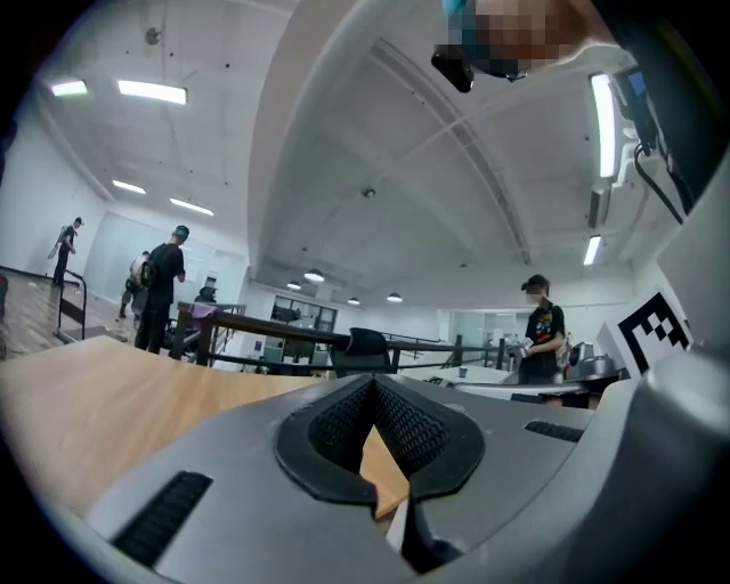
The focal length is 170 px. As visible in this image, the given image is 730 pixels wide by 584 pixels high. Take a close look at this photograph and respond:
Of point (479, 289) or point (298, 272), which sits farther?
point (298, 272)

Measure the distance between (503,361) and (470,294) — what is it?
2.156 metres

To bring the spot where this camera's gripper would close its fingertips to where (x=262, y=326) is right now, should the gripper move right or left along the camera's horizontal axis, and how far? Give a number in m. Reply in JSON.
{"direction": "left", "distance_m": 0.585}

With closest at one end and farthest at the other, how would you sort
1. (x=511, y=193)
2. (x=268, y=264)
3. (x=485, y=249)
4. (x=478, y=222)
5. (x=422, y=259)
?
(x=511, y=193) → (x=478, y=222) → (x=485, y=249) → (x=422, y=259) → (x=268, y=264)

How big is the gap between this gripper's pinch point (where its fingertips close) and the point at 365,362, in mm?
1027

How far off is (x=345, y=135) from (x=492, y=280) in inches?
194.88

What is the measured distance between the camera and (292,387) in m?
0.697

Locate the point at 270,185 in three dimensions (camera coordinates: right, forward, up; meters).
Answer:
(-0.933, 1.372, 1.006)

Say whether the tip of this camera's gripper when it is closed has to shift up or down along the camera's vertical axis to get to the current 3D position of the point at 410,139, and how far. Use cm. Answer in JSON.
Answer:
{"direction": "up", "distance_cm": 195.0}

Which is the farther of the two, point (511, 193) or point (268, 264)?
point (268, 264)

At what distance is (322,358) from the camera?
232.57 inches

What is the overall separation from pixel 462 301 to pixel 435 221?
9.356 feet

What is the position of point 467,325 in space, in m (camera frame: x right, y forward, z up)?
(3.211, 5.081, -1.163)

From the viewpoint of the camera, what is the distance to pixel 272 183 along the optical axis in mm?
1358

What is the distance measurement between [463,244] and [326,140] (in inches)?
133.24

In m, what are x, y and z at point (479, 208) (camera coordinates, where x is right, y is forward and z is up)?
(1.937, 2.520, 1.426)

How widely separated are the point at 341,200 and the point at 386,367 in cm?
289.0

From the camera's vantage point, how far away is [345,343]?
1038mm

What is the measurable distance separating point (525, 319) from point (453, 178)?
477.2cm

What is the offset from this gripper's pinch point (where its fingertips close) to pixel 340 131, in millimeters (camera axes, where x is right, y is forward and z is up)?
(-365, 1628, 2099)

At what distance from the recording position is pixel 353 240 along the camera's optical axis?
4.074m

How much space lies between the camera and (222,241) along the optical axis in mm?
3853

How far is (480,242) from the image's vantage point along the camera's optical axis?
3.366 meters

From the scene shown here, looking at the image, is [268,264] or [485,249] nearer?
[485,249]

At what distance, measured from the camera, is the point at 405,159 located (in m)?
1.984

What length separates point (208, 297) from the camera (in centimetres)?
168.7

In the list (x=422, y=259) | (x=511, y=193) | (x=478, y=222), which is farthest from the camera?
(x=422, y=259)
